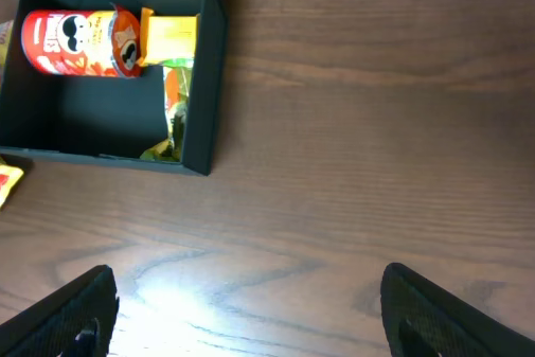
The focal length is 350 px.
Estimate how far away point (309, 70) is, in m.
0.364
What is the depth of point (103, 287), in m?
0.088
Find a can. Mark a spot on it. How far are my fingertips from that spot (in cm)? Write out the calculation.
Where the fingertips would meet: pixel (242, 291), depth ≈ 9.5 cm
Can: pixel (78, 42), depth ≈ 33.1 cm
Ahead = object depth − fingertip depth = 33.1 − 9.5 = 23.6 cm
Right of the fingertips ≈ -15.9 cm
Down from the fingertips ≈ -15.3 cm
Straight-line distance = √(ahead² + right² + down²) = √(23.6² + (-15.9)² + (-15.3)²) = 32.3 cm
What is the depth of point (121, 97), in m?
0.390
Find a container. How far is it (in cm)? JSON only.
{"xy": [71, 119], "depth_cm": 39.6}
